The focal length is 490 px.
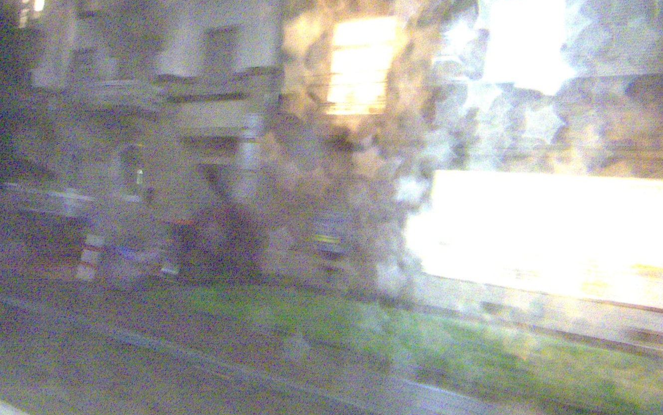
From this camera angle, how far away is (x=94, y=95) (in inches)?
650

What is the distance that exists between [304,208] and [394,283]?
10.7 ft

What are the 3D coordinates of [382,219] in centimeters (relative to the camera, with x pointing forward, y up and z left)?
(1243, -31, -127)

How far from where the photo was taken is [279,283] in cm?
1161

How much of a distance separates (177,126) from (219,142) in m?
1.46

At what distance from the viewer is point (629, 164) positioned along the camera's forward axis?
10099mm

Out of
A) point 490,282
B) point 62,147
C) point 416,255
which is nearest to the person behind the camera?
point 490,282

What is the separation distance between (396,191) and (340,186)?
1533mm

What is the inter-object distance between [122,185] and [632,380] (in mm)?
16551

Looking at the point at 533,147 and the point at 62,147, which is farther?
the point at 62,147

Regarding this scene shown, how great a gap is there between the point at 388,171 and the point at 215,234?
4599 mm

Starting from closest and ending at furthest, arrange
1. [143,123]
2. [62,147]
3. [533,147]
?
[533,147] < [143,123] < [62,147]

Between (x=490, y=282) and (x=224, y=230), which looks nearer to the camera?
(x=490, y=282)

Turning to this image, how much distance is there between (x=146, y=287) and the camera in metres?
8.38

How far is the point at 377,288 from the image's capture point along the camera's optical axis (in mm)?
12256

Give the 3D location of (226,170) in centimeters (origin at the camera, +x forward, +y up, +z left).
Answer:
(1812, 132, 392)

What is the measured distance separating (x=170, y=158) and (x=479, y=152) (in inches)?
389

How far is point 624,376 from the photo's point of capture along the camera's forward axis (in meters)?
6.34

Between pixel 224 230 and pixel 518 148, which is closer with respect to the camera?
pixel 518 148

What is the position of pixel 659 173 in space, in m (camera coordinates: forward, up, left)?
(9.86, 0.61, -6.20)

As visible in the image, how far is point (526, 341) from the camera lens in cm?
766

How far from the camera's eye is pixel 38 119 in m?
20.0

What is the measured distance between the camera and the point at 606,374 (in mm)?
6217
